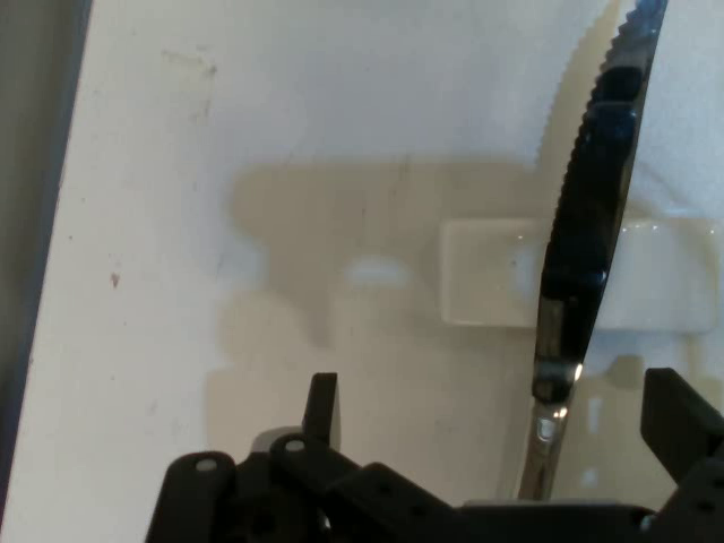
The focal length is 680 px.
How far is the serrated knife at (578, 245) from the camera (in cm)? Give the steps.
Actual span ≈ 1.7 cm
Edges: (549, 239), (613, 254)
Span in pixels = √((613 - 549)² + (254 - 239)²) = 66 px
Distance from the camera = focal length × actual span / span in pixels = 680 × 1.7 / 66 = 17.5 cm
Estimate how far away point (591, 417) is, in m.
0.212
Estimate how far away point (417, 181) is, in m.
0.214
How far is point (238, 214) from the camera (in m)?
0.227
